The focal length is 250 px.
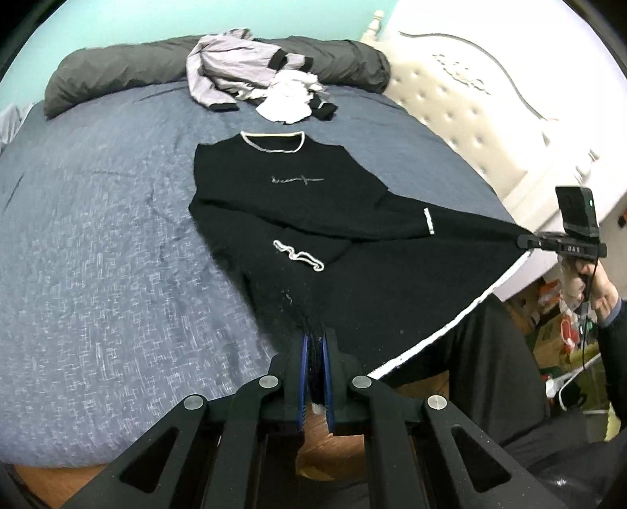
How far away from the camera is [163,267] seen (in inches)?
12.16

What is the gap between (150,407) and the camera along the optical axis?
0.19m

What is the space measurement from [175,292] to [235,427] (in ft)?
0.97

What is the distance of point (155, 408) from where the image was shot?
0.19m

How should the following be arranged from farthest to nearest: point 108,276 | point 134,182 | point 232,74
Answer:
point 232,74, point 134,182, point 108,276

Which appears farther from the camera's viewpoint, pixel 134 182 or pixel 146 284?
pixel 134 182

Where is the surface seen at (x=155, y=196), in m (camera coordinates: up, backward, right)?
(0.111, -0.372, -0.289)

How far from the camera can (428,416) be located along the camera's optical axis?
5.2 cm

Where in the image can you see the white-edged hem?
(440, 334)

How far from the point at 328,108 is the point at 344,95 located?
14.10 inches

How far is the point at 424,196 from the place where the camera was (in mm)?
630

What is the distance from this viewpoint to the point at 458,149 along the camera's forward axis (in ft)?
2.97

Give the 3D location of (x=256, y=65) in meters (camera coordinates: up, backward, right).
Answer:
(0.651, -0.632, -0.191)

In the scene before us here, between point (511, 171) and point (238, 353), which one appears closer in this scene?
point (238, 353)

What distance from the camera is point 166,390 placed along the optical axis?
0.21m

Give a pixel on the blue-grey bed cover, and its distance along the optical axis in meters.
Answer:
(113, 236), 0.300 meters

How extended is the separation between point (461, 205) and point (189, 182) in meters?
0.75

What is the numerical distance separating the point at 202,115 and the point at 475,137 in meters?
1.06

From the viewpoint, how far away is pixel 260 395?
2.55 inches
